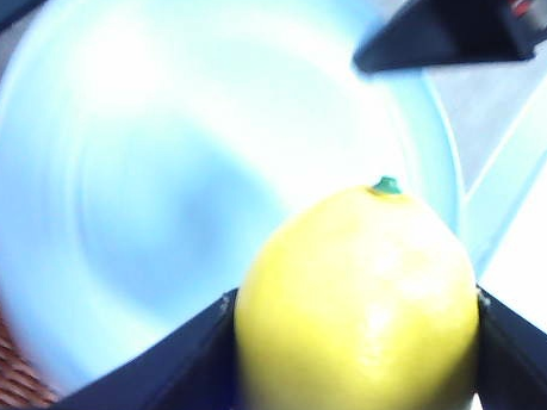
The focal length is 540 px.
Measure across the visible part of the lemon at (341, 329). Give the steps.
True span ≈ 4.9 cm
Edges: (236, 329), (477, 329)
Span in the image = 477 - 236 = 241 px
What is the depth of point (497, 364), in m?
0.110
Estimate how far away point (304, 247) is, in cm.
10.6
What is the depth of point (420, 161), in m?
0.329
